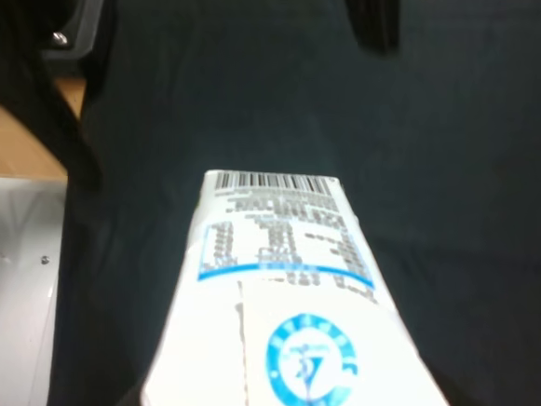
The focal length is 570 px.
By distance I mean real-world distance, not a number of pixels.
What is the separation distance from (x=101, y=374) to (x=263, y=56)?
0.866 feet

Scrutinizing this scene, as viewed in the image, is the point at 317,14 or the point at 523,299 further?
the point at 317,14

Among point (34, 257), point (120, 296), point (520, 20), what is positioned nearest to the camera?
point (120, 296)

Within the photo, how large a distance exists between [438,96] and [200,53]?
7.33 inches

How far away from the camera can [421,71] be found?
439 mm

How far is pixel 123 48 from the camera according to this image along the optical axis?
17.71 inches

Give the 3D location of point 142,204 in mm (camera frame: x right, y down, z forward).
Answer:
(-93, 1, 411)

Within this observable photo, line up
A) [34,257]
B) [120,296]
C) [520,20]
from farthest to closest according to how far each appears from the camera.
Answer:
1. [34,257]
2. [520,20]
3. [120,296]

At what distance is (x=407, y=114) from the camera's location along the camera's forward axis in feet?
1.422

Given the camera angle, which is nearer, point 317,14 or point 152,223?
point 152,223

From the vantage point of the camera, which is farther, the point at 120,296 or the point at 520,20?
the point at 520,20

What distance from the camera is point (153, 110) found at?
0.433 meters

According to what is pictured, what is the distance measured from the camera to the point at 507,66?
0.435 meters

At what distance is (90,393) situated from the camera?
1.289 feet

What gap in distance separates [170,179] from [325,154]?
0.117 metres

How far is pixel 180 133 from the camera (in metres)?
0.427

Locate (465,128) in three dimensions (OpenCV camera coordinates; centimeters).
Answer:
(14.6, -5.6, 43.0)

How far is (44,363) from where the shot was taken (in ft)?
1.717

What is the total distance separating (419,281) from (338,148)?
0.115 meters

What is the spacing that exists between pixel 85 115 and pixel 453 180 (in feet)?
0.927

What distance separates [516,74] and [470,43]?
4.1 centimetres

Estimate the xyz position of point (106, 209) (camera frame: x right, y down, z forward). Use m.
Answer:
(-0.118, 0.004, 0.410)

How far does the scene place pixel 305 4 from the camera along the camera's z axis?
0.458 metres
